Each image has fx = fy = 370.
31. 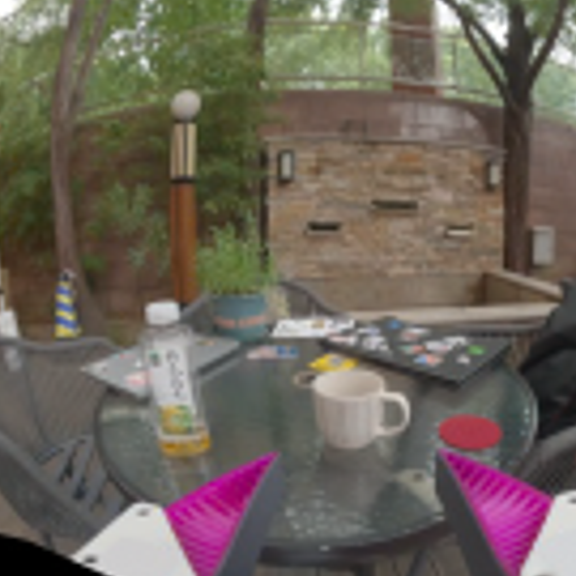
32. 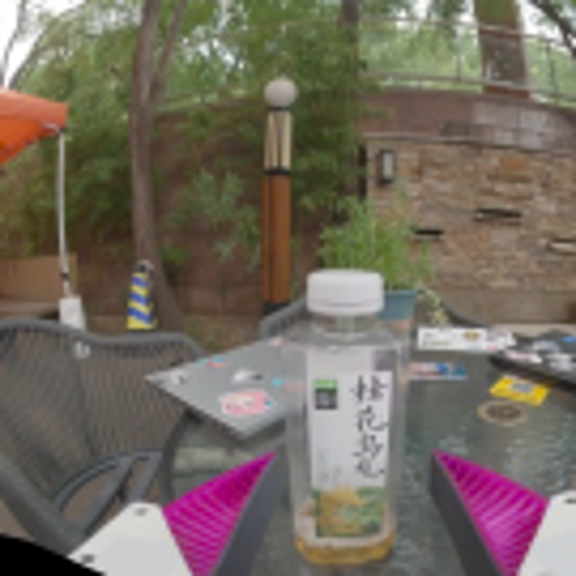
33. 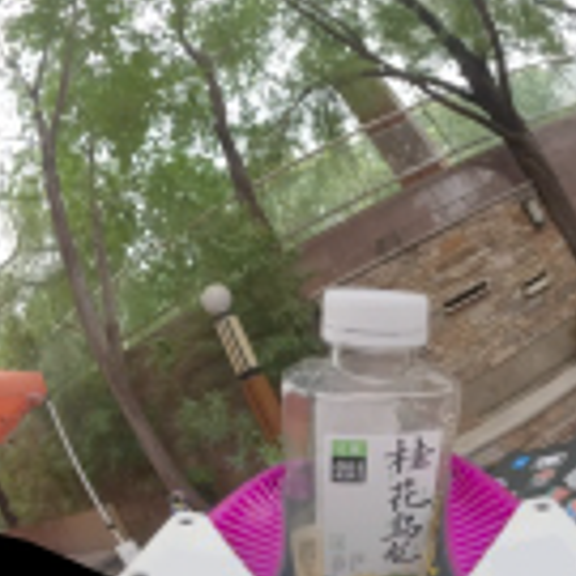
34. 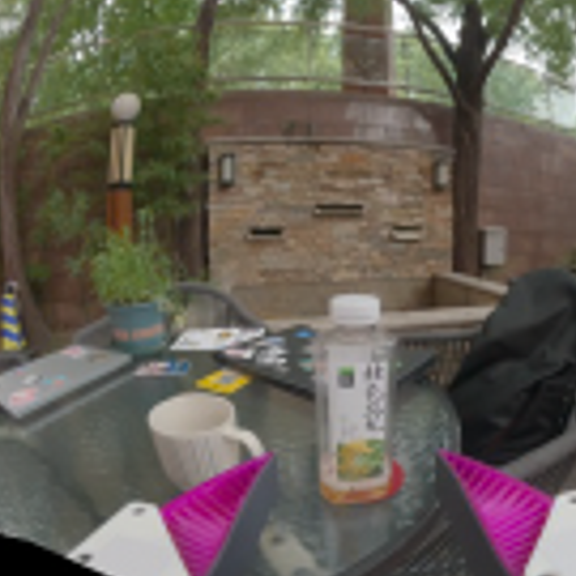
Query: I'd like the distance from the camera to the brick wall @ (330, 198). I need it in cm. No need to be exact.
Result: About 382 centimetres from the camera.
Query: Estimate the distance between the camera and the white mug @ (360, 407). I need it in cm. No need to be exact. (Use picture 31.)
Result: 41 centimetres, roughly.
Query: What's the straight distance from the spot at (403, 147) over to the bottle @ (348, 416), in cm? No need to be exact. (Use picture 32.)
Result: The distance is about 340 centimetres.
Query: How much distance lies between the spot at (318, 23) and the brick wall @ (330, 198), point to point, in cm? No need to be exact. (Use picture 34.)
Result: My estimate is 203 centimetres.
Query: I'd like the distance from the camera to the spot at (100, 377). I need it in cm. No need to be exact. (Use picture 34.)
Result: Roughly 56 centimetres from the viewpoint.
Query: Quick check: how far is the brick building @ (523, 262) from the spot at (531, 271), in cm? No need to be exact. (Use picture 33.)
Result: Looks like 13 centimetres.
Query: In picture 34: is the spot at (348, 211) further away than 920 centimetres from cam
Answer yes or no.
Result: No
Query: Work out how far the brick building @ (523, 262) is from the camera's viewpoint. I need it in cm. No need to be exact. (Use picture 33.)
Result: Its depth is about 323 centimetres.
